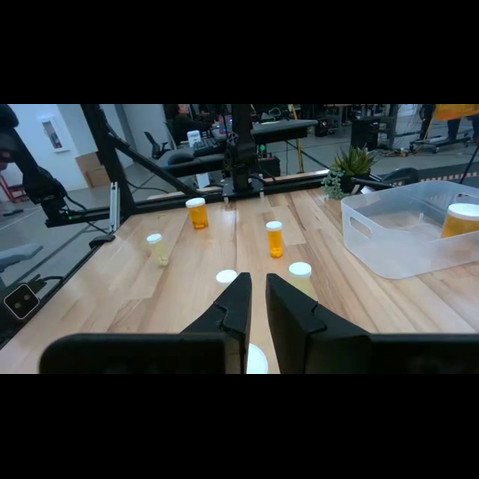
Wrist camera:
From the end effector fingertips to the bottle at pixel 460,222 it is 0.37 m.
